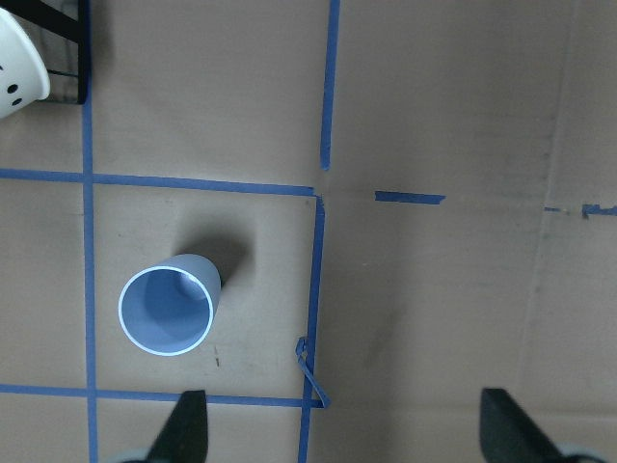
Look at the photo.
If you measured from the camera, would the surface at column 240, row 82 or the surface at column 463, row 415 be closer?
The surface at column 240, row 82
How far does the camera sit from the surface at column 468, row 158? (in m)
0.462 m
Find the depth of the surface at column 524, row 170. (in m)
0.465 m
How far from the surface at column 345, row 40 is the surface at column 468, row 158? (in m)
0.173 m
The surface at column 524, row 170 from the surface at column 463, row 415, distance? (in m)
0.283 m
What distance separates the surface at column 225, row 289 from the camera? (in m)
0.480 m
